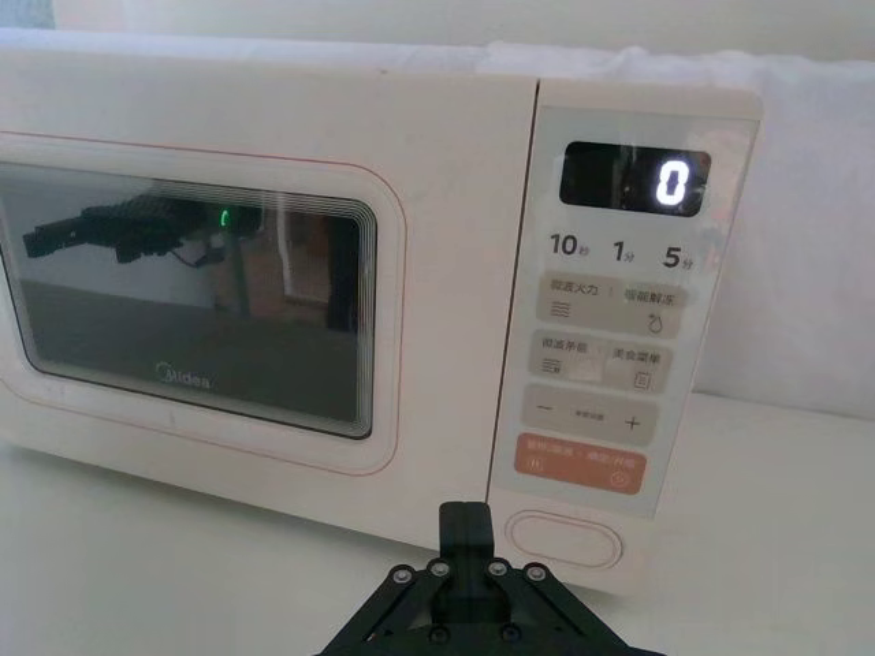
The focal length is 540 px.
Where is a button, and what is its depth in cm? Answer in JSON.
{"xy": [565, 541], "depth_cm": 27.2}
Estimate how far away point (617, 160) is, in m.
0.206
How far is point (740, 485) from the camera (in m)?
0.398
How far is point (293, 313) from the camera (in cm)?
27.0
